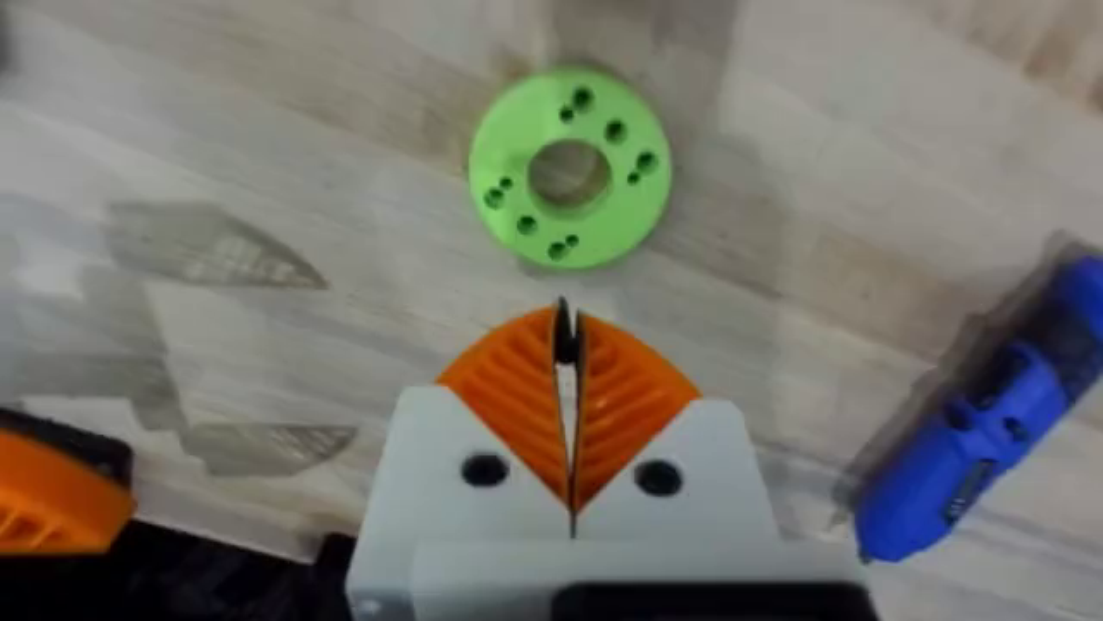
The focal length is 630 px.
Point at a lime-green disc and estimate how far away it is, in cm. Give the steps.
Location: (569, 104)
Edge pixels: (499, 98), (640, 240)
Size in pixels = √((640 - 499)² + (240 - 98)²) = 200 px
Real size ≈ 8.8 cm
Distance from the camera = focal length · real size / size in pixels = 630 · 8.8 / 200 = 27.7 cm
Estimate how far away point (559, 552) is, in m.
0.113
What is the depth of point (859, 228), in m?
0.308
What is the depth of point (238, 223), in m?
0.306
